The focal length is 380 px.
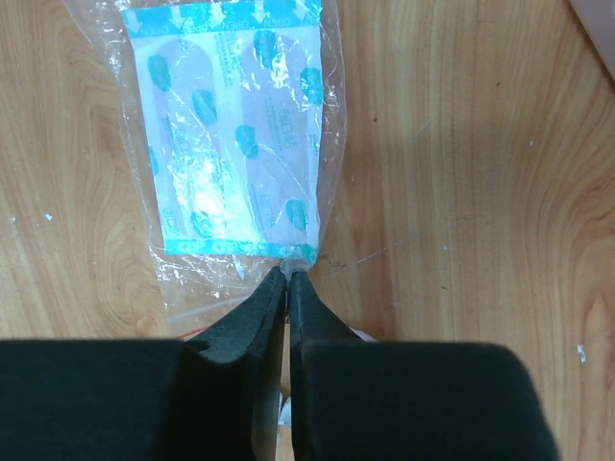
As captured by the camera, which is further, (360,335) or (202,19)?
(360,335)

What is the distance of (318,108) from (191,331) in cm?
10.7

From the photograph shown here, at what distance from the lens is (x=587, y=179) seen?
14.1cm

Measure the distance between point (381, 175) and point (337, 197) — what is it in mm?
18

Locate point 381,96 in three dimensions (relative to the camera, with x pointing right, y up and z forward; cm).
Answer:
(2.7, 4.7, 13.4)

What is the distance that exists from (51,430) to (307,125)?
11.3 centimetres

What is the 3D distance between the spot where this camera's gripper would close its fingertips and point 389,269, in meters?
0.041

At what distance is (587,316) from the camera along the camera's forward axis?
0.157m

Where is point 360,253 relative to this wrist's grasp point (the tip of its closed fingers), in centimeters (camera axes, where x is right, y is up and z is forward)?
(2.9, 0.9, 0.1)

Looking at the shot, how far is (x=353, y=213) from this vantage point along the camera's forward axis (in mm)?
146

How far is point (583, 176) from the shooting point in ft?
0.461

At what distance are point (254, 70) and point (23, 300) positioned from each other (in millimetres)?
138

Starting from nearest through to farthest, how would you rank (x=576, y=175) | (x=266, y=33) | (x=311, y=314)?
(x=311, y=314) < (x=266, y=33) < (x=576, y=175)

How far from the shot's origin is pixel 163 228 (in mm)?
145

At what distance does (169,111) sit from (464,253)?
0.409ft

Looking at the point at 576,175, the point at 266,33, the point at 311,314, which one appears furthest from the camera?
the point at 576,175

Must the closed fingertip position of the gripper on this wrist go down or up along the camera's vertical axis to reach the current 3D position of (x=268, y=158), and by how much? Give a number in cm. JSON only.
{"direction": "up", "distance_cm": 4.4}

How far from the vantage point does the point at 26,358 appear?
0.033 m

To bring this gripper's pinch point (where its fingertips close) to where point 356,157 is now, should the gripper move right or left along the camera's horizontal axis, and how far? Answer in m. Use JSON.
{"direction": "right", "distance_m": 0.026}

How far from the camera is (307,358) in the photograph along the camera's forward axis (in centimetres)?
3.3

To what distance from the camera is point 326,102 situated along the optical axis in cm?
13.0

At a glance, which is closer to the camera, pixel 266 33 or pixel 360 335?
pixel 266 33

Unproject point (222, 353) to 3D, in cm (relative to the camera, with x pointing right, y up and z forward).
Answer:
(-1.5, -2.4, 7.0)

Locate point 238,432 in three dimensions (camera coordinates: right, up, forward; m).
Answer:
(-0.011, -0.034, 0.061)

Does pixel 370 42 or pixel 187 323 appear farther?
pixel 187 323

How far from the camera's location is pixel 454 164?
14.0cm

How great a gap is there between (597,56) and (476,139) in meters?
0.048
